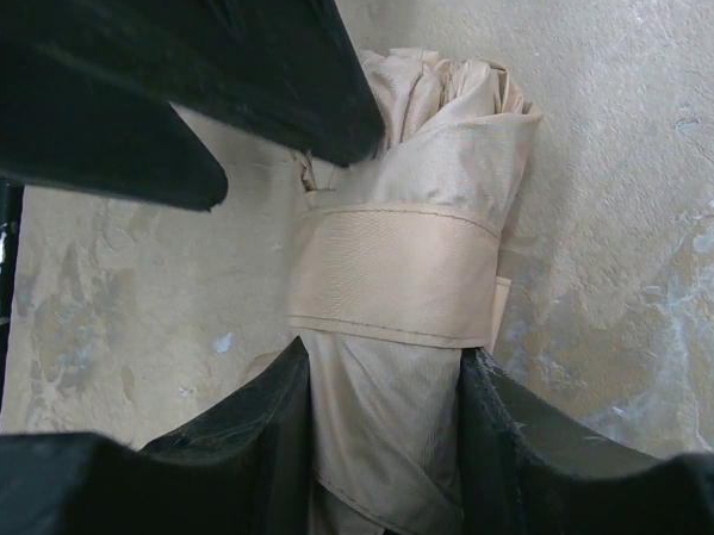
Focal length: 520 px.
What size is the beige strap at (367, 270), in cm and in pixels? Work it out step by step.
Physical span ≈ 4.9 cm
Edges: (293, 264), (495, 281)
Span in the image = √((495 - 293)² + (281 - 264)²) = 203 px
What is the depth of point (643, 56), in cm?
13.6
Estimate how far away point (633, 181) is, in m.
0.139
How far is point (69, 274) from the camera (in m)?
0.209
